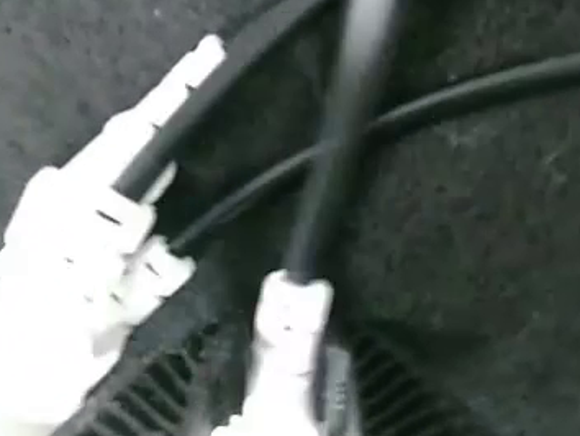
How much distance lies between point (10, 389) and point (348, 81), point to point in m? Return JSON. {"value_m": 0.064}
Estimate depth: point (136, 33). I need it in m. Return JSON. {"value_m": 0.109}
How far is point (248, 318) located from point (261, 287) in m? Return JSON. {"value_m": 0.006}
